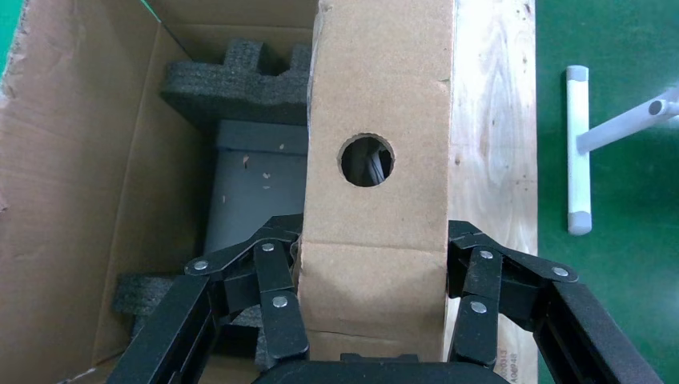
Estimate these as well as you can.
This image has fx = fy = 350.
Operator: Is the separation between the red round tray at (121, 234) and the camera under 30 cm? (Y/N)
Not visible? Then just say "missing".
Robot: missing
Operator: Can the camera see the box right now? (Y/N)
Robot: Y
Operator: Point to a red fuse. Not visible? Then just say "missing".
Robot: missing
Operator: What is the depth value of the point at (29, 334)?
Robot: Around 28.7 cm
